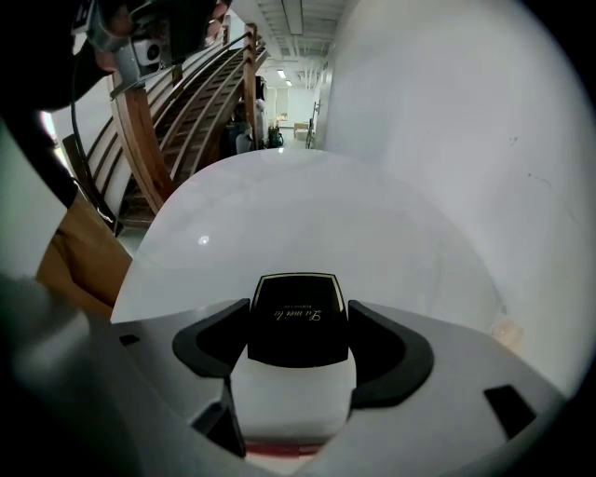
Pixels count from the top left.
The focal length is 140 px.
(1) Are the camera and the spot at pixel [222, 156] more than 1 metre apart?
Solution: Yep
(2) Locate a curved wooden staircase and estimate the distance from the camera (meters). (Use 'none' if it's out of view.)
Solution: [187, 122], 1.29 metres
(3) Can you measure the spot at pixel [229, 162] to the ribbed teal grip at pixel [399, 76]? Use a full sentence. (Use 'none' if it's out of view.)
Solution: none
(4) how far away is the spot at pixel [270, 170] from the camera in this shot
Use a full sentence.
Solution: The distance from the camera to the spot at pixel [270, 170] is 0.32 metres.
